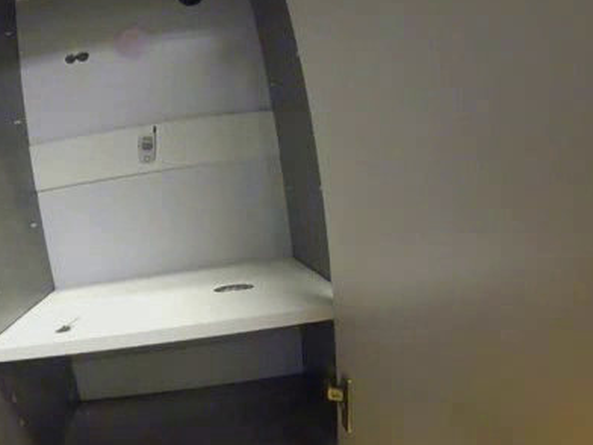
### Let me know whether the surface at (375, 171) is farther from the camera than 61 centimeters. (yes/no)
no

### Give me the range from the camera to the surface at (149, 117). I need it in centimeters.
58.9

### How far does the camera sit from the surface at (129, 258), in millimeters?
578

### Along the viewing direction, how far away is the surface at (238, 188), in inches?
24.1

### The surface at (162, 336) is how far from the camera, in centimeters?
37.1

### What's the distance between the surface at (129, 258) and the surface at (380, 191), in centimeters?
37.2

